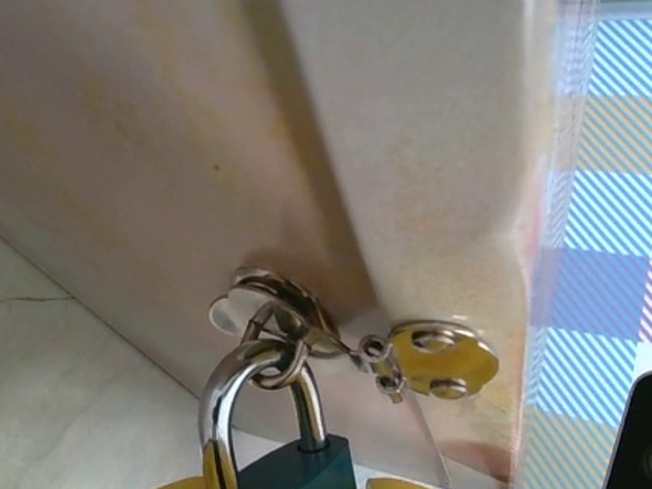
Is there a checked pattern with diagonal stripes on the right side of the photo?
Yes, there is

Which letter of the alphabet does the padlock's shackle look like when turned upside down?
U

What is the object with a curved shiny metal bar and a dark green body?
A padlock

Let me know the depth of the spot at pixel (587,229).
Looks like 66.8 cm.

Does the camera see the clasp near (273,308) from a shorter distance than the spot at pixel (533,412)? (yes/no)
Yes

